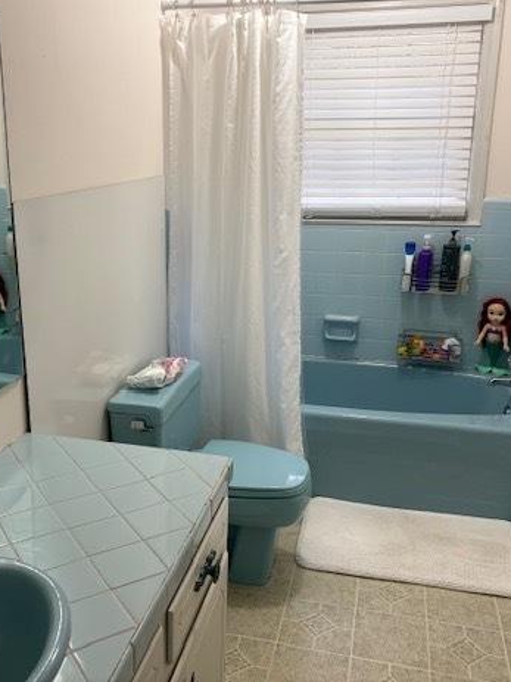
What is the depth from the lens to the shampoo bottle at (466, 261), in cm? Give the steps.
Edge pixels: (468, 237), (464, 292)
True size across the view ≈ 26.2 cm
Size in pixels = √((468 − 464)² + (292 − 237)²) = 55 px
Focal length ≈ 670 px
Distance from the camera = focal length × true size ÷ size in pixels = 670 × 26.2 ÷ 55 = 319.2 cm
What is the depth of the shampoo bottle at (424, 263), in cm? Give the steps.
Edge pixels: (426, 234), (420, 291)
True size across the view ≈ 27.6 cm
Size in pixels = √((426 − 420)² + (291 − 234)²) = 57 px
Distance from the camera = focal length × true size ÷ size in pixels = 670 × 27.6 ÷ 57 = 324.4 cm
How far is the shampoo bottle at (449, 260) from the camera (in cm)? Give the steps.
Edge pixels: (452, 230), (448, 291)
True size across the view ≈ 29.8 cm
Size in pixels = √((452 − 448)² + (291 − 230)²) = 61 px
Distance from the camera = focal length × true size ÷ size in pixels = 670 × 29.8 ÷ 61 = 327.3 cm
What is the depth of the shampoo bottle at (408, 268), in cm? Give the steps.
Edge pixels: (410, 240), (407, 291)
True size across the view ≈ 24.9 cm
Size in pixels = √((410 − 407)² + (291 − 240)²) = 51 px
Distance from the camera = focal length × true size ÷ size in pixels = 670 × 24.9 ÷ 51 = 327.1 cm
